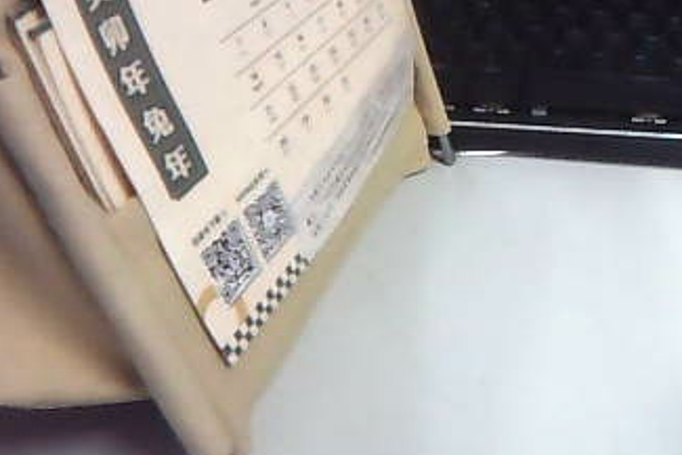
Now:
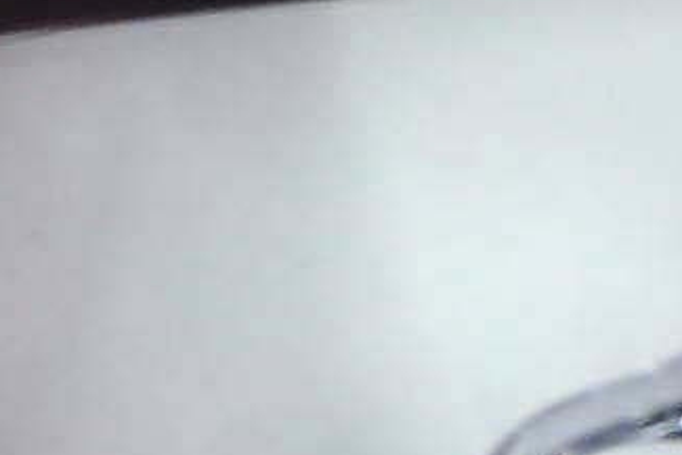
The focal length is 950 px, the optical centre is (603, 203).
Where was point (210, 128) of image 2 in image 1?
[586, 214]
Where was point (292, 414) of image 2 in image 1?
[640, 341]
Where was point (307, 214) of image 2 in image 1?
[639, 261]
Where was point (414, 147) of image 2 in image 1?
out of view
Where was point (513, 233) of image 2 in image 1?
out of view
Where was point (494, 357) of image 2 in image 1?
out of view
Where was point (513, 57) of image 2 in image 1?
out of view
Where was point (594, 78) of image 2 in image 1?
out of view
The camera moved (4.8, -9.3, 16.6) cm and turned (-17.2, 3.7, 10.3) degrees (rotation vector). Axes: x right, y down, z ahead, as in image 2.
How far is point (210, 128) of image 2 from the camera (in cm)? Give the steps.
Match in image 1: (586, 214)
Lens distortion: small
Corrected for the turn = (586, 214) rotated by (17.2, -3.7, -10.3) degrees = (498, -69)
Parallax in x = 498 - 210 = 288 px
Pixels from centre = 498 - 603 = -105 px
Depth = (focal length * move right - pixels from centre * move ahead) / parallax = (950 * 4.8 - (-105) * 16.6) / 288 = (4560 - (-1743)) / 288 = 6303 / 288 = 21.9 cm
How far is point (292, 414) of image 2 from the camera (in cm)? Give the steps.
Match in image 1: (640, 341)
Lens distortion: small
Corrected for the turn = (640, 341) rotated by (17.2, -3.7, -10.3) degrees = (577, 52)
Parallax in y = 52 - 414 = -362 px
Pixels from centre = 52 - 203 = -151 px
Depth = (focal length * move down - pixels from centre * move ahead) / parallax = (950 * (-9.3) - (-151) * 16.6) / (-362) = (-8835 - (-2506.6)) / (-362) = -6328.4 / (-362) = 17.5 cm
